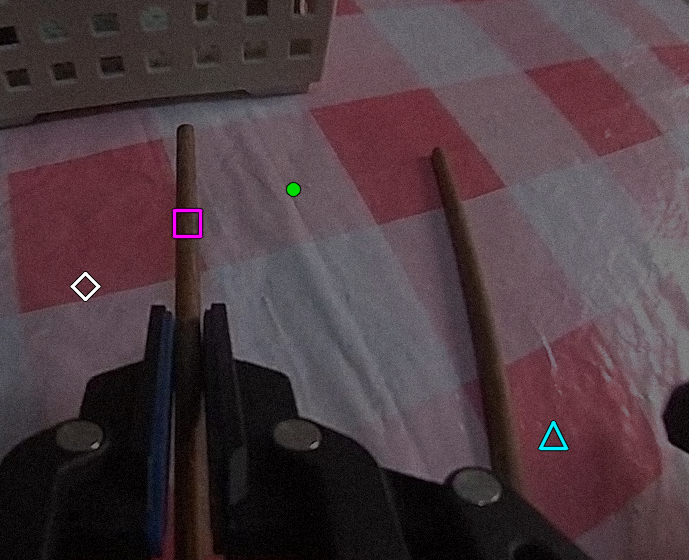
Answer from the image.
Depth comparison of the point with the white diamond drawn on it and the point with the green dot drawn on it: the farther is the point with the green dot drawn on it.
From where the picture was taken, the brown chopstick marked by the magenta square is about 14.7cm away.
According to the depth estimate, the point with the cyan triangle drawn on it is 15.8cm from the camera.
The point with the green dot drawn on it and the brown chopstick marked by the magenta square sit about 5.0cm from each other.
